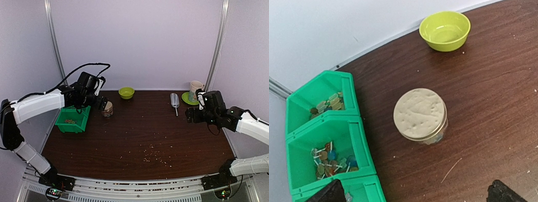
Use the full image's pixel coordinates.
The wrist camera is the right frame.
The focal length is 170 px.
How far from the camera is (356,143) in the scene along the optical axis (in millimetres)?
302

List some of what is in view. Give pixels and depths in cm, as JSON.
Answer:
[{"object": "lime-green round bowl", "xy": [445, 29], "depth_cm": 38.9}, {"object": "small wrapped candies", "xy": [330, 160], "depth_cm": 34.3}, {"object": "pale round lid", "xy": [420, 115], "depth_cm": 26.4}]

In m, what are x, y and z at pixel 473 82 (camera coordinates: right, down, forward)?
(0.140, -0.038, 0.327)

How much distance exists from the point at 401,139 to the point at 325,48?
1.055ft

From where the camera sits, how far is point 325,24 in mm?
372

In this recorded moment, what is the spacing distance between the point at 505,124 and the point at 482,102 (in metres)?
0.062

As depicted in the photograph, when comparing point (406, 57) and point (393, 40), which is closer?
point (406, 57)

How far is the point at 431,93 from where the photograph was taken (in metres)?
0.273

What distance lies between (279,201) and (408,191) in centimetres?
34.9

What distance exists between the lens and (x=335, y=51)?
0.451m

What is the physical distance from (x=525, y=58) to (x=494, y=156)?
0.746ft

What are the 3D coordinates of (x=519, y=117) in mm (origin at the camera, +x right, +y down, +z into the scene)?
(214, 30, 268)

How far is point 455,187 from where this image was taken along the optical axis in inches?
10.14

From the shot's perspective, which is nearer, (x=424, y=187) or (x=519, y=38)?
(x=424, y=187)

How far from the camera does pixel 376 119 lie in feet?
1.184

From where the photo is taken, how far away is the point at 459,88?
1.088 ft

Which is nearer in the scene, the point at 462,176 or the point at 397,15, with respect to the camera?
the point at 462,176

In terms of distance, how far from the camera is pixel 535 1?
36.5 centimetres
